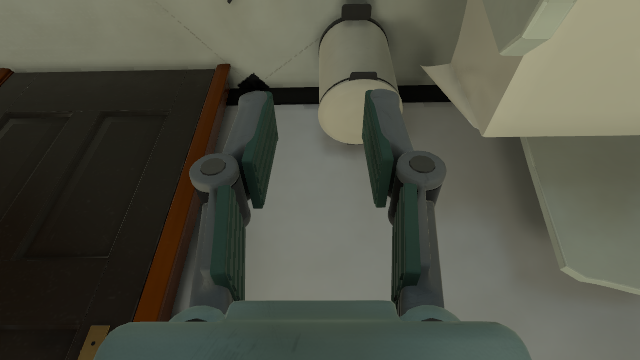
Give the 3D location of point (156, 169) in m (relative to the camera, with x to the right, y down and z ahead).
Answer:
(-0.474, -0.030, 0.965)

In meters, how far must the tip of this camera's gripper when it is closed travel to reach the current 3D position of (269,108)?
0.022

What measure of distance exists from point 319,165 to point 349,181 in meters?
0.117

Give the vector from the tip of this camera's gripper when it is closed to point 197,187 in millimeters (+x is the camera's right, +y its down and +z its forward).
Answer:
(-37, 21, -35)

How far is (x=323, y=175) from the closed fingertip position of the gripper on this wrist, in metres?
0.941

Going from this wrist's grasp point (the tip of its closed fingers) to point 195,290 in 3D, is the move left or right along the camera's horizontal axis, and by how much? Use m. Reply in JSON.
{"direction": "left", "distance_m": 0.030}

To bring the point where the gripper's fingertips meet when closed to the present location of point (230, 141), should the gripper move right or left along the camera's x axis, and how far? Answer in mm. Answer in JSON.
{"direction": "left", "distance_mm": 30}

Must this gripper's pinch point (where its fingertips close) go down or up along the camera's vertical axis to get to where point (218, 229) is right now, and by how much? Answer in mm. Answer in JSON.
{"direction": "down", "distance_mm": 31}

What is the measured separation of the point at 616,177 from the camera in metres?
0.758

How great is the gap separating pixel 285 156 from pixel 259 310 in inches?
42.43

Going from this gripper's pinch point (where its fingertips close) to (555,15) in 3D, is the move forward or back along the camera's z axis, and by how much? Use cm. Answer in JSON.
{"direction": "forward", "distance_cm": 10.1}

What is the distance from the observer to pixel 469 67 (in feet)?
1.810

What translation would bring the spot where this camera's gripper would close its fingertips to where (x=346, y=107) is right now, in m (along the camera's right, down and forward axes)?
(0.075, -0.185, 0.798)

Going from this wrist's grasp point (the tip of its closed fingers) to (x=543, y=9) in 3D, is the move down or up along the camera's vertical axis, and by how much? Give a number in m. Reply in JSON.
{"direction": "up", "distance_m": 0.101}

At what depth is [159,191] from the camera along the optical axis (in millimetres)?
917

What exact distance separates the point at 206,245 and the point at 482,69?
0.538 metres

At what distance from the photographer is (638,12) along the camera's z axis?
14.15 inches

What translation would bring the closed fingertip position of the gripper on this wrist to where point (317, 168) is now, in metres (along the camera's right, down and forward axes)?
(-0.008, -0.019, 0.959)

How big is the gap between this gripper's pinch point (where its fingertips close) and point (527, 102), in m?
0.439

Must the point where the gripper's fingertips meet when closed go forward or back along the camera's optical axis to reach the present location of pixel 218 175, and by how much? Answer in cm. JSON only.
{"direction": "back", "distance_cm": 3.5}
